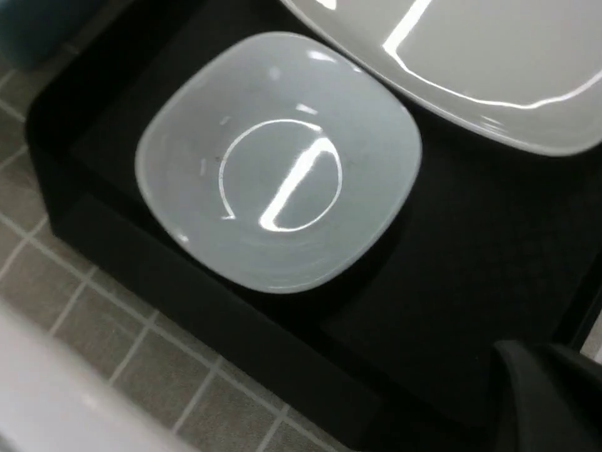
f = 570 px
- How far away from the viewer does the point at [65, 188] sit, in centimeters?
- Maybe 30.1cm.
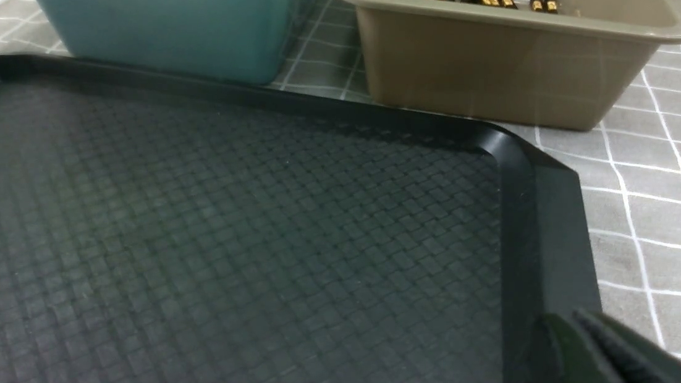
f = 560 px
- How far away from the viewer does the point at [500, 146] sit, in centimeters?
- Maybe 35.4cm.
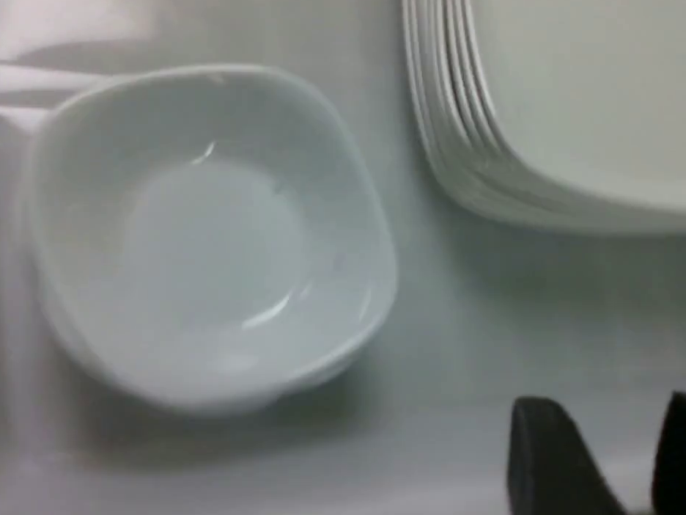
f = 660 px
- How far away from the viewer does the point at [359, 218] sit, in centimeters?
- Maybe 27.0cm.
